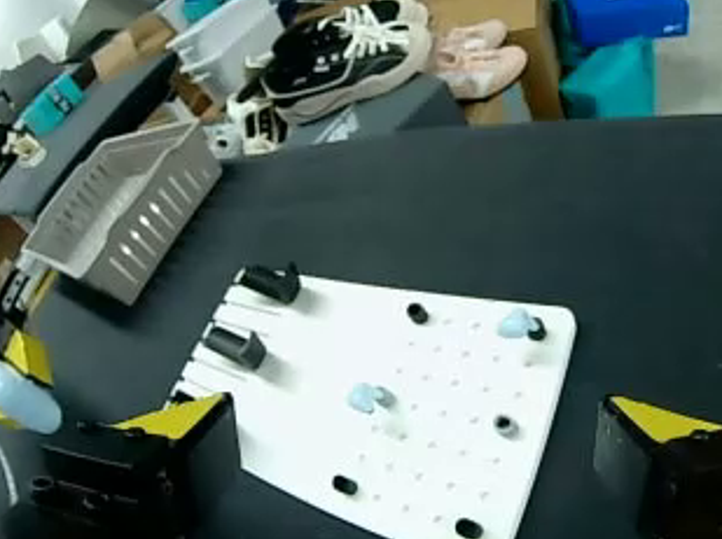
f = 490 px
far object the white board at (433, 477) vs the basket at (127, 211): The basket
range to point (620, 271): 27.7 centimetres
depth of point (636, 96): 109.3 centimetres
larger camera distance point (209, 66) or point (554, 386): Point (209, 66)
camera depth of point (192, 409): 9.8 centimetres
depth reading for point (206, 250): 52.3 centimetres
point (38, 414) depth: 22.3 centimetres
